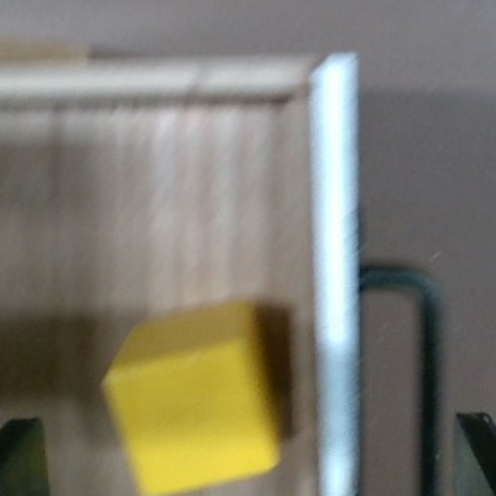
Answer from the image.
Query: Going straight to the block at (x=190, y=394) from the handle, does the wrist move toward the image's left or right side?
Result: left
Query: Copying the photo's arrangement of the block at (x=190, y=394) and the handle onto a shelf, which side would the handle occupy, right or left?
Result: right
